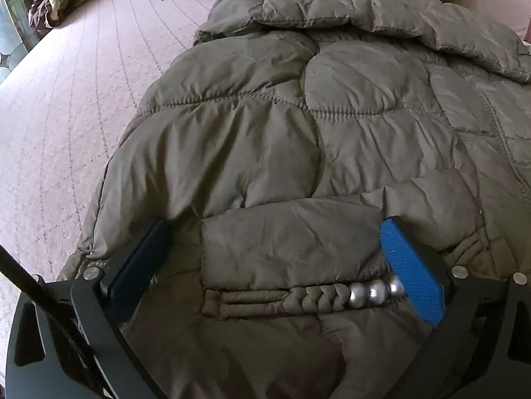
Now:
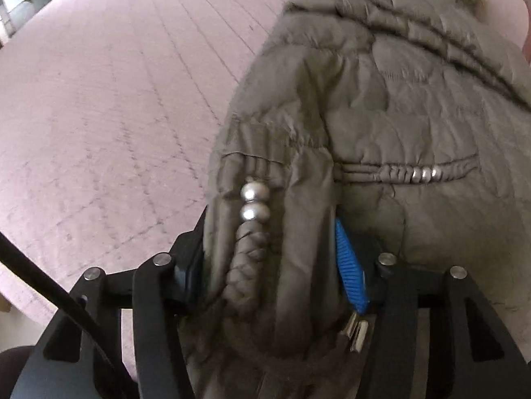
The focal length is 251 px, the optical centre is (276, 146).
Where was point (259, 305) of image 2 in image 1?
moved
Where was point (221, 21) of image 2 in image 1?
[128, 76]
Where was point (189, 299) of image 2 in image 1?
on the gripper
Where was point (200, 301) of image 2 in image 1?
on the gripper
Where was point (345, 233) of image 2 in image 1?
on the gripper
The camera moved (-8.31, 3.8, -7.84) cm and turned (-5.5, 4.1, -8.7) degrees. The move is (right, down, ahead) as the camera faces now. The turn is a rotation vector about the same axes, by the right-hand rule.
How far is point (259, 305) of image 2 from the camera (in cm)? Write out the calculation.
Same point in image 1: it moved, so can't triangulate
Depth ≈ 8.3 cm
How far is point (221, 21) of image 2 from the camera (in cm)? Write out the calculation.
Same point in image 1: (128, 76)
Lens distortion: too large to triangulate
Depth ≈ 27.3 cm
